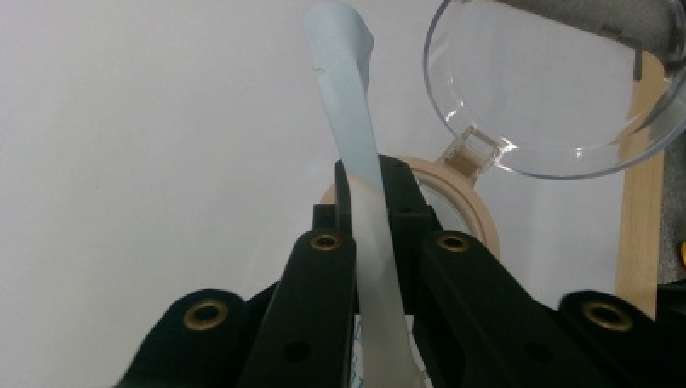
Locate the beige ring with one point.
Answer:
[472, 215]

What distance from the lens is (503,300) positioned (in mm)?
62

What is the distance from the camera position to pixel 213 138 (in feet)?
0.859

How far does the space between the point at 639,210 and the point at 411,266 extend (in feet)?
0.931

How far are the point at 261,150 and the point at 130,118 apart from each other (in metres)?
0.096

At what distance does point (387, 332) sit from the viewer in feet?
0.265

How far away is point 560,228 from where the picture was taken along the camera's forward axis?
26.2 centimetres

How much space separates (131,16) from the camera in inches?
11.43

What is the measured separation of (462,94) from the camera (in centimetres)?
14.3

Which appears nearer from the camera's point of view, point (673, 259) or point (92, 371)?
point (92, 371)

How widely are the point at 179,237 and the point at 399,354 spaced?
7.75 inches

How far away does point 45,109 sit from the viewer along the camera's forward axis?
25.9 cm

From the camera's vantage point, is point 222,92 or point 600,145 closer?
point 600,145

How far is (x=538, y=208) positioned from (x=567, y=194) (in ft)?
0.089

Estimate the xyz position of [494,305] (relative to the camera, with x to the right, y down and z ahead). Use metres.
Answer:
(0.025, 0.018, 0.060)

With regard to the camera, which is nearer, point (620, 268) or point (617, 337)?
point (617, 337)

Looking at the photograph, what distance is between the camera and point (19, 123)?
0.254m

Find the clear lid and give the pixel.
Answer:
(560,75)

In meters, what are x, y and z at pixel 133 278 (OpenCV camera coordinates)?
(-0.129, 0.052, 0.227)
